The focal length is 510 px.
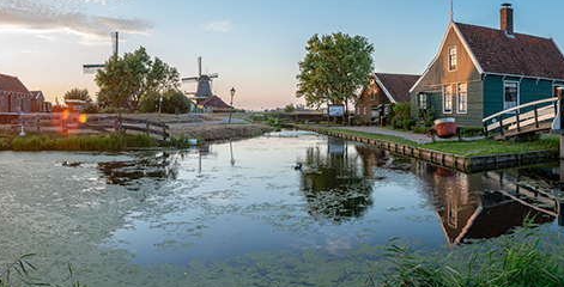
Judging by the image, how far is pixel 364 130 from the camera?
37.9 metres

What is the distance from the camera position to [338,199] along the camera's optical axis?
43.4 feet

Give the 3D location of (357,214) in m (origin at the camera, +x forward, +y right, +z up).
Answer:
(11.55, 1.60, -1.53)

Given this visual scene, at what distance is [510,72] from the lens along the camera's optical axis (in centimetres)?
2920

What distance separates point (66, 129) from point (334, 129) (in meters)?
21.0

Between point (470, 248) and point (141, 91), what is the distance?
59412 mm

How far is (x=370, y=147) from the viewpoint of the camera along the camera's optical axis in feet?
94.0

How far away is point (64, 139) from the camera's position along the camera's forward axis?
24.0 metres

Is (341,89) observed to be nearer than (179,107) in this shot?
Yes

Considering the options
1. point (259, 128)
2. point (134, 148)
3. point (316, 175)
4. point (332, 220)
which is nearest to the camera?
point (332, 220)

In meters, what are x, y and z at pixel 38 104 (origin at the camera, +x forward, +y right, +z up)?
(67.71, -34.27, 5.48)

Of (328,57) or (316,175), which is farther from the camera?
(328,57)

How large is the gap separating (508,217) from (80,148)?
62.1 feet

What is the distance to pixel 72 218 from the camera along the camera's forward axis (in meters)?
10.3

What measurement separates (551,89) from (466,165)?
54.0 ft

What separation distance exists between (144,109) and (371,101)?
2953 cm

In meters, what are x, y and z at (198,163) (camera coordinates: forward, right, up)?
(20.78, -3.54, -0.78)

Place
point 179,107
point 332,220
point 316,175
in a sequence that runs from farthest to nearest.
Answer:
point 179,107, point 316,175, point 332,220

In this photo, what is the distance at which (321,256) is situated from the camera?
8.23 m

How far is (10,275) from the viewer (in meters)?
6.85

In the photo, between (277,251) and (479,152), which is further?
(479,152)

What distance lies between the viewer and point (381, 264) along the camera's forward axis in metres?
7.89

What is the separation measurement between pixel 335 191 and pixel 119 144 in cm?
1457
